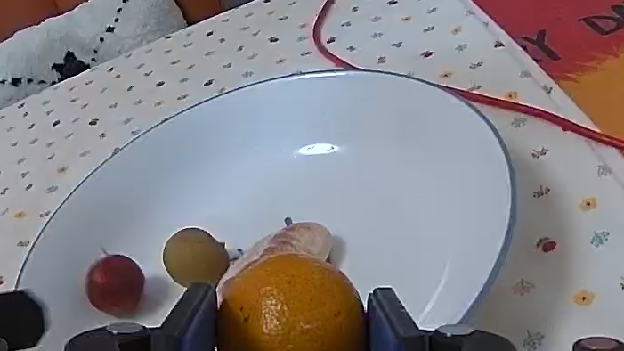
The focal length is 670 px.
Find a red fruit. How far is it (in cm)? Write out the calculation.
Location: (116, 278)
Edges: (85, 278), (142, 290)
Apparent span = √((142 − 85)² + (290 − 278)²) = 58 px
Real span ≈ 2.4 cm
Depth = focal length × real span ÷ apparent span = 670 × 2.4 ÷ 58 = 27.7 cm
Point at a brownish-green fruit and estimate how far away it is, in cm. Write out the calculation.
Location: (195, 258)
Edges: (177, 283), (210, 235)
Apparent span = √((210 − 177)² + (283 − 235)²) = 58 px
Real span ≈ 2.4 cm
Depth = focal length × real span ÷ apparent span = 670 × 2.4 ÷ 58 = 27.7 cm
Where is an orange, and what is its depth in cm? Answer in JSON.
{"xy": [288, 314], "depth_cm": 12.0}
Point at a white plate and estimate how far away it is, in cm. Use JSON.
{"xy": [393, 161], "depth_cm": 28.6}
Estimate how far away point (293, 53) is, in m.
0.443
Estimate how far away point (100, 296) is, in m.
0.259
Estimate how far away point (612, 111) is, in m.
0.293
